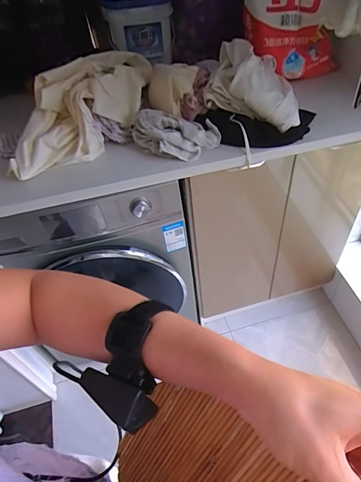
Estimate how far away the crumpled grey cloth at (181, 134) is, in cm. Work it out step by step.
Edge pixels: (132, 126), (217, 146)
Real size ~ 21.4 cm
Size in pixels = sqrt((217 - 132)**2 + (146 - 126)**2) = 87 px
Focal length ~ 340 px
Distance = focal length * real size / size in pixels = 340 * 21.4 / 87 = 83.6 cm
